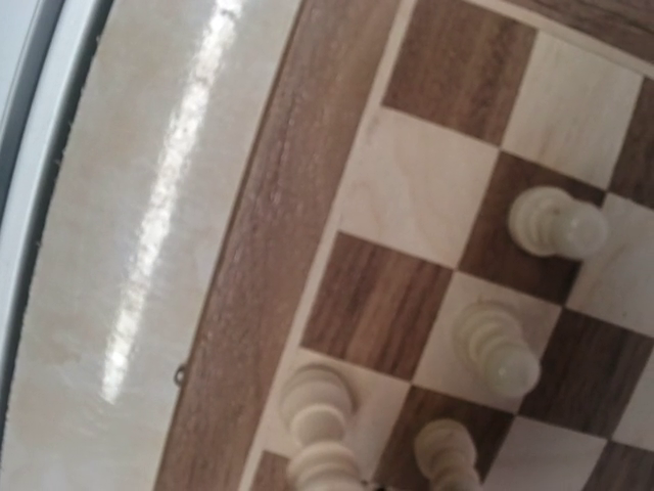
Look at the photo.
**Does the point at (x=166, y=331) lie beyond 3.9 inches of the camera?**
yep

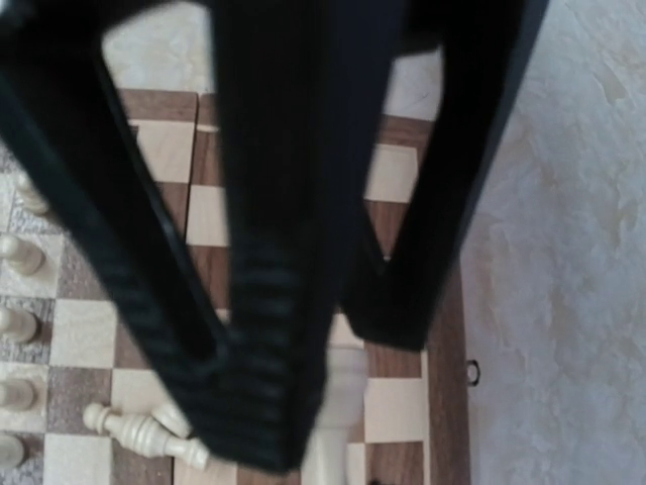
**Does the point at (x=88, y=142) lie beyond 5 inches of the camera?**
nope

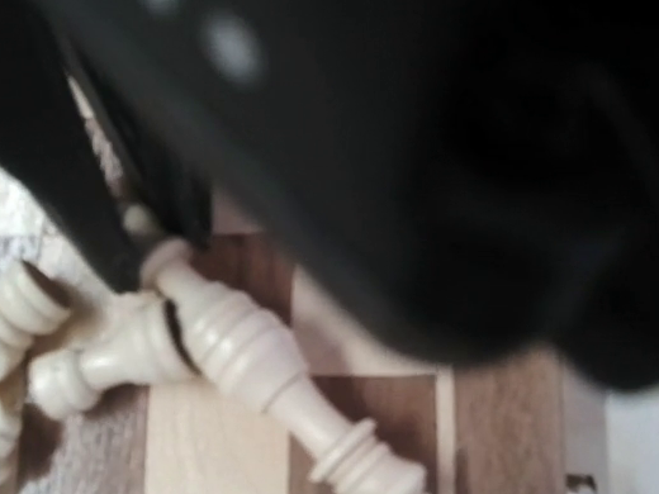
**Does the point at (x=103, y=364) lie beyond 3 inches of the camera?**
yep

